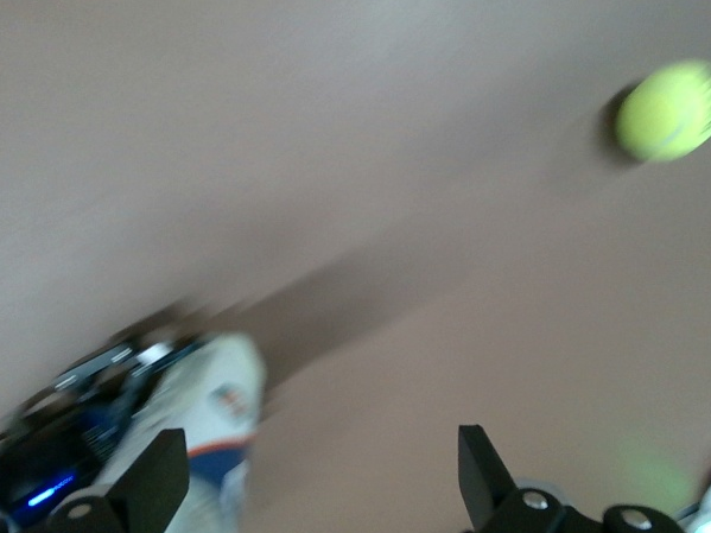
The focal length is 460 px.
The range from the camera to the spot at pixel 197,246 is thirty-eight centimetres.
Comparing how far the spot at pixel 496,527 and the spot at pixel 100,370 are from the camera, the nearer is the spot at pixel 496,527.
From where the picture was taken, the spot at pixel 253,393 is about thirty-three centimetres away.
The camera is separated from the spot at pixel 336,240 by thirty-nine centimetres.
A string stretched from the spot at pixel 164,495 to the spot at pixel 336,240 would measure twenty-eight centimetres.
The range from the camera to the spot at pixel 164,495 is thirteen centimetres.
